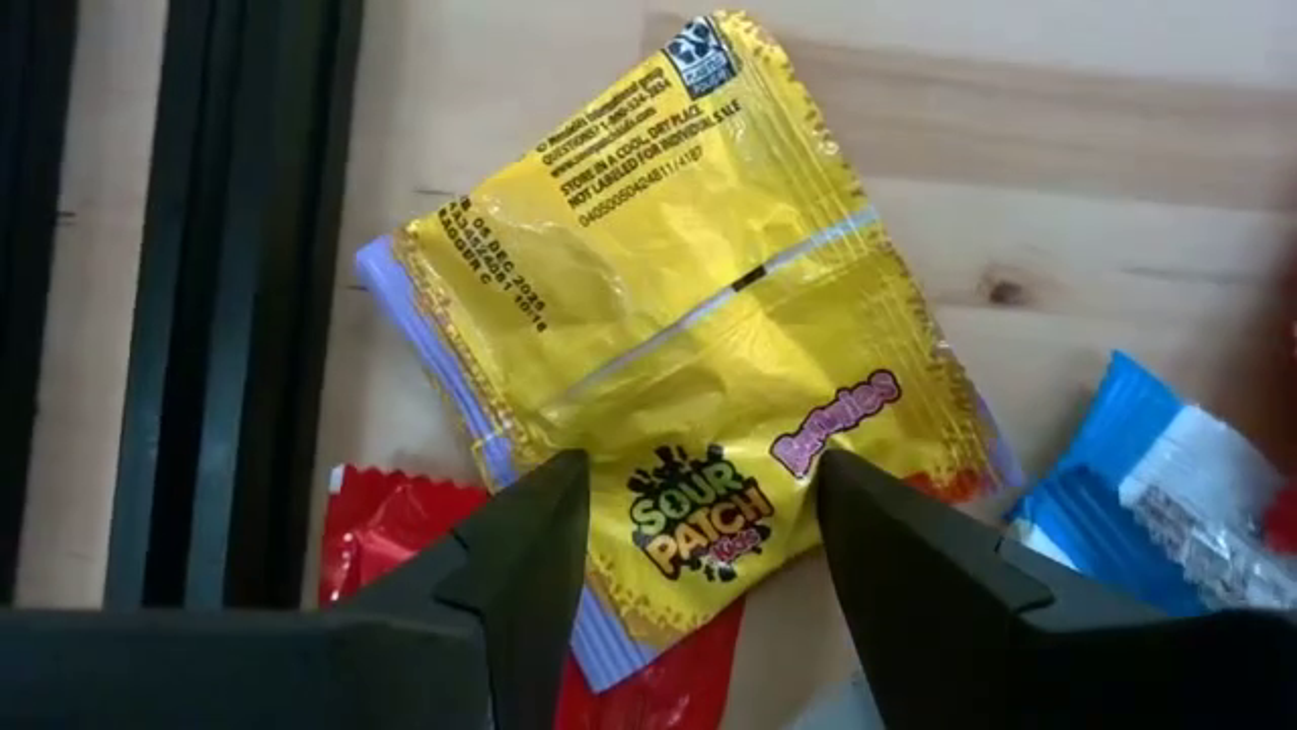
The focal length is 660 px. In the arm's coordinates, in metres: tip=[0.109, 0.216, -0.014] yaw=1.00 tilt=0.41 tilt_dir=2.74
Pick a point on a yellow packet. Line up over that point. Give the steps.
Yellow packet: pixel (679, 386)
Spot straight below the gripper: (713, 485)
Offset right in the image ~ -0.005 m
Offset up in the image ~ 0.016 m
Image right, in the arm's axes = (cos(yaw), sin(yaw)) = (cos(1.00), sin(1.00)) = (0.540, 0.841)
Image up, in the arm's axes = (-sin(yaw), cos(yaw)) = (-0.841, 0.540)
Move = offset right * image right + offset up * image up = -0.005 * (0.540, 0.841) + 0.016 * (-0.841, 0.540) = (-0.016, 0.004) m
New position = tip + move = (0.109, 0.216) + (-0.016, 0.004) = (0.093, 0.220) m
Distance to move = sqrt((-0.016)**2 + 0.004**2) = 0.016 m
Lined up before moving (within 0.02 m)? 0.016 < 0.02, so yes
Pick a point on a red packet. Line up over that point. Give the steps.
Red packet: pixel (396, 516)
Spot straight below the gripper: (713, 485)
Offset right in the image ~ -0.052 m
Offset up in the image ~ -0.005 m
Image right, in the arm's axes = (cos(yaw), sin(yaw)) = (cos(1.00), sin(1.00)) = (0.540, 0.841)
Image up, in the arm's axes = (-sin(yaw), cos(yaw)) = (-0.841, 0.540)
Move = offset right * image right + offset up * image up = -0.052 * (0.540, 0.841) + (-0.005) * (-0.841, 0.540) = (-0.024, -0.046) m
New position = tip + move = (0.109, 0.216) + (-0.024, -0.046) = (0.085, 0.170) m
Distance to move = sqrt((-0.024)**2 + (-0.046)**2) = 0.052 m
Lined up before moving (within 0.02 m)? 0.052 >= 0.02, so no
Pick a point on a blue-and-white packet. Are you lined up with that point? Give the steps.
Blue-and-white packet: pixel (1166, 477)
Spot straight below the gripper: (713, 485)
Offset right in the image ~ 0.066 m
Offset up in the image ~ 0.002 m
Image right, in the arm's axes = (cos(yaw), sin(yaw)) = (cos(1.00), sin(1.00)) = (0.540, 0.841)
Image up, in the arm's axes = (-sin(yaw), cos(yaw)) = (-0.841, 0.540)
Move = offset right * image right + offset up * image up = 0.066 * (0.540, 0.841) + 0.002 * (-0.841, 0.540) = (0.034, 0.057) m
New position = tip + move = (0.109, 0.216) + (0.034, 0.057) = (0.143, 0.273) m
Distance to move = sqrt(0.034**2 + 0.057**2) = 0.066 m
Lined up (within 0.02 m)? 0.066 >= 0.02, so no
